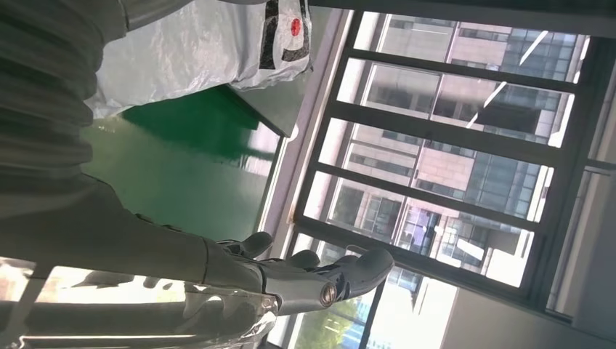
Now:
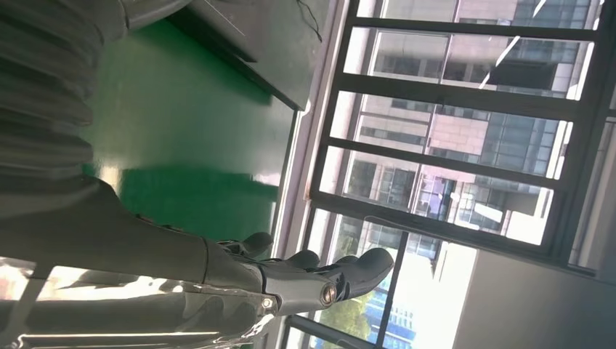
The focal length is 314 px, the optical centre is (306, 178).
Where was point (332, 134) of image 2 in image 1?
[320, 159]
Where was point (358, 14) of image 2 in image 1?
[355, 46]
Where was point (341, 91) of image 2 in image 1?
[333, 118]
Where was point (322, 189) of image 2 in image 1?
[306, 214]
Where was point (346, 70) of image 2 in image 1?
[339, 98]
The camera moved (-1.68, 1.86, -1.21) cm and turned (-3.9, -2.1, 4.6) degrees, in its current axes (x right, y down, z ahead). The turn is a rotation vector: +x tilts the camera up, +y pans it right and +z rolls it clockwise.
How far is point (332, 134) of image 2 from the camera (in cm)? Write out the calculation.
In image 1: (320, 159)
Lens distortion: small
Without the rotation = (320, 159) rotated by (3.9, 2.1, -4.6) degrees = (329, 136)
Parallax in x = 329 - 332 = -3 px, too small to triangulate
Estimated depth: about 258.6 cm
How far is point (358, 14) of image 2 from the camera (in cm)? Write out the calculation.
In image 1: (355, 46)
Lens distortion: small
Without the rotation = (355, 46) rotated by (3.9, 2.1, -4.6) degrees = (357, 15)
Parallax in x = 357 - 358 = -1 px, too small to triangulate
Estimated depth: about 252.0 cm
